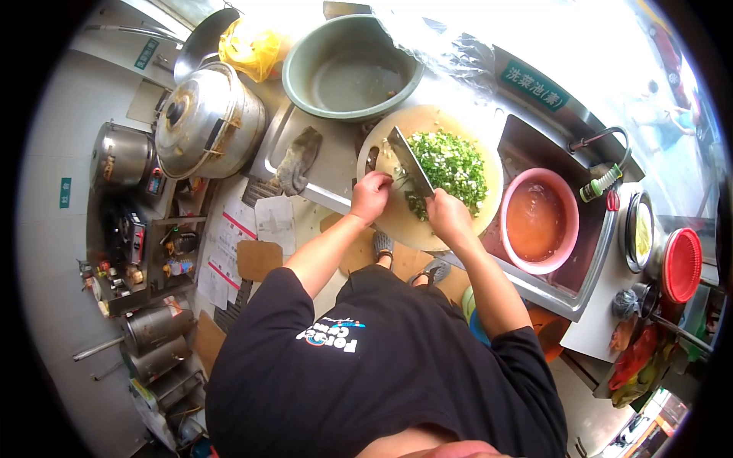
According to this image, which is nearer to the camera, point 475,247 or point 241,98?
point 475,247

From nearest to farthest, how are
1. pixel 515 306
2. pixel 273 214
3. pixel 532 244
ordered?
pixel 515 306 < pixel 532 244 < pixel 273 214

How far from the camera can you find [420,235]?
561 millimetres

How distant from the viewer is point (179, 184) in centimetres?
114.5

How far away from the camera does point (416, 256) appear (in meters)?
1.286

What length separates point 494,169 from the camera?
0.521m

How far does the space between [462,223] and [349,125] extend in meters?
0.384

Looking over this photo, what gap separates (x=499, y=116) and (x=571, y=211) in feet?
1.370

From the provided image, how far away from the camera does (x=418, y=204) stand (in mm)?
548

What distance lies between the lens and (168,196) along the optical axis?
1.007 m

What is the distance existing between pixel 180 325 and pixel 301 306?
2015 millimetres

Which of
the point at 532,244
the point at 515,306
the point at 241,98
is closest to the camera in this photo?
the point at 515,306

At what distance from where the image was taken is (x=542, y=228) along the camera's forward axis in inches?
27.02

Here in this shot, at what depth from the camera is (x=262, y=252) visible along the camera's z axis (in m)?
1.438

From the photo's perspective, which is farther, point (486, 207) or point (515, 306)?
point (486, 207)

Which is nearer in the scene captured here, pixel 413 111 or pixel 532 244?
pixel 413 111

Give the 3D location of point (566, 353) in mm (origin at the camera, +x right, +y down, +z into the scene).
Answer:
(1151, 705, 922)

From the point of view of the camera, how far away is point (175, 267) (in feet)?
4.140

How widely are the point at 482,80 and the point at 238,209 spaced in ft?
5.122

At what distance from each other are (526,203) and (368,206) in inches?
23.24

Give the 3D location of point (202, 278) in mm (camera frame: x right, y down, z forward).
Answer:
(-1379, 345, 1515)

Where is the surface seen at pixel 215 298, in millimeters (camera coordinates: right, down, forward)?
(-1248, 502, 1511)

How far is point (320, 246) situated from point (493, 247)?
618 millimetres
